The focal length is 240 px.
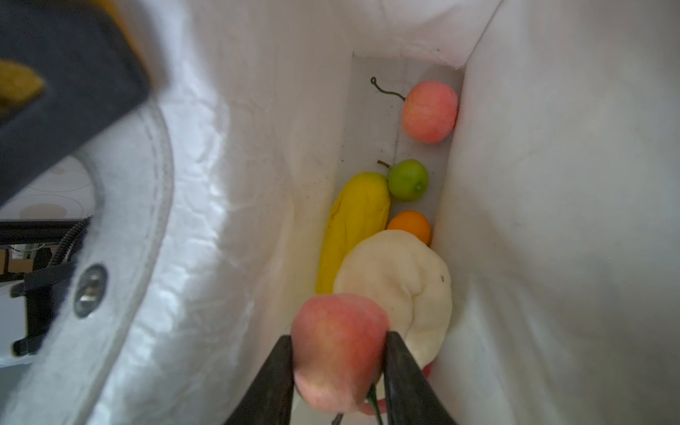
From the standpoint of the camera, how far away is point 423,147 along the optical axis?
19.2cm

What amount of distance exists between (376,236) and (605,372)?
0.10 m

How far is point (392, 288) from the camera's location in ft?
0.40

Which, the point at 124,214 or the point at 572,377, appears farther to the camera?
the point at 572,377

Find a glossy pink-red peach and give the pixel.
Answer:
(339, 363)

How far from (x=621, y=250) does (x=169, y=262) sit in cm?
14.2

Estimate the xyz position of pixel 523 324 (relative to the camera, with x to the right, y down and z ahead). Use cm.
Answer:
(8.7, 5.1, 11.3)

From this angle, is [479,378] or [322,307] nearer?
[322,307]

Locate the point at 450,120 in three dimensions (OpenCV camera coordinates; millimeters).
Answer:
(77, -58, 165)

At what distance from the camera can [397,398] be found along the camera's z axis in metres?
0.07

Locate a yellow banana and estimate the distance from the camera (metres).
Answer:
(353, 227), 0.178 metres

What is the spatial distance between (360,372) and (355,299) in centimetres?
2.2

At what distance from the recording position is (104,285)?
6.3 centimetres

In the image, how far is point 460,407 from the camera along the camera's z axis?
0.14 metres

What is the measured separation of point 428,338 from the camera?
12.1cm

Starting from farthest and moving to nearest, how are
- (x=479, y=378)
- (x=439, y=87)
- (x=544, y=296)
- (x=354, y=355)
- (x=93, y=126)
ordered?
(x=439, y=87)
(x=479, y=378)
(x=544, y=296)
(x=354, y=355)
(x=93, y=126)

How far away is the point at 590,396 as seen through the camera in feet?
0.28

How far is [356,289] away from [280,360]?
5.4cm

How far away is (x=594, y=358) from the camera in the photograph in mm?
87
